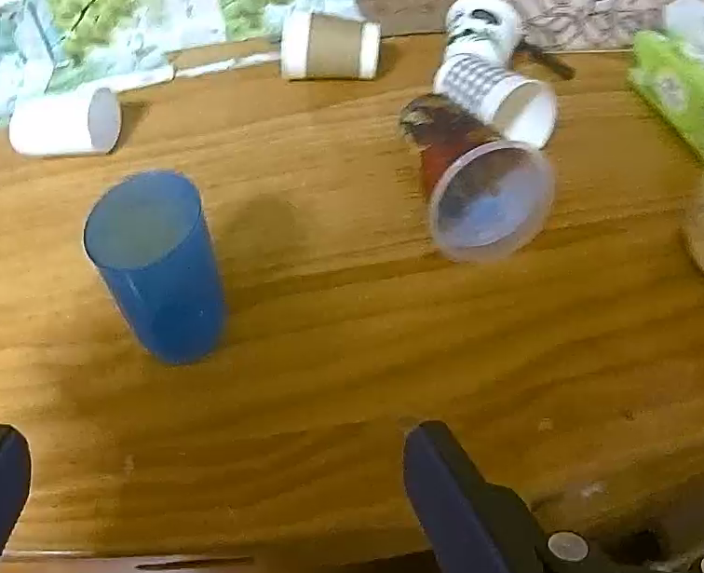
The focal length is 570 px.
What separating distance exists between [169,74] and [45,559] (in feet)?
1.529

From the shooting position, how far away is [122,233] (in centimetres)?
26.8

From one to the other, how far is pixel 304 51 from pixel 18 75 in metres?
0.364

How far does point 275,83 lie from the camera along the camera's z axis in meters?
0.520

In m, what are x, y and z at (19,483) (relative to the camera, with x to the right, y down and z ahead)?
(-0.060, 0.037, 0.089)

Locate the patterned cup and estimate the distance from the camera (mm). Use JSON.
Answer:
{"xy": [480, 192], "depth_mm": 373}

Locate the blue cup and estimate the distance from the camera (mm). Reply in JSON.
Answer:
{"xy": [159, 260], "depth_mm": 258}

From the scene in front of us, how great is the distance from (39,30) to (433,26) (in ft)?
1.457

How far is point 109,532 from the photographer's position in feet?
0.884

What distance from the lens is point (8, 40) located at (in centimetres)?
53.0

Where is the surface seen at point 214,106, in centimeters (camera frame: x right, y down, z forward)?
(-12.1, -16.5, 49.9)

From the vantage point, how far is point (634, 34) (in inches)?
21.31

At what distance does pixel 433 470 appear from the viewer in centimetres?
10.0

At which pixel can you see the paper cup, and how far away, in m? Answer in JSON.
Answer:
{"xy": [331, 46], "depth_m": 0.476}

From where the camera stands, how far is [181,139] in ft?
1.547

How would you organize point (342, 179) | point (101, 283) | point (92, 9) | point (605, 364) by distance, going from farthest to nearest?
point (92, 9)
point (342, 179)
point (101, 283)
point (605, 364)

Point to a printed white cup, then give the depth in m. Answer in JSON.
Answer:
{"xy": [494, 88], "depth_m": 0.400}

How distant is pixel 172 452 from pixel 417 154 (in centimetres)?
24.3

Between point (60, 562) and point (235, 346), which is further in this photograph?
point (235, 346)

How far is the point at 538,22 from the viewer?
52.5 cm

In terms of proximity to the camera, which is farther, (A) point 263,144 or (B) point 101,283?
(A) point 263,144
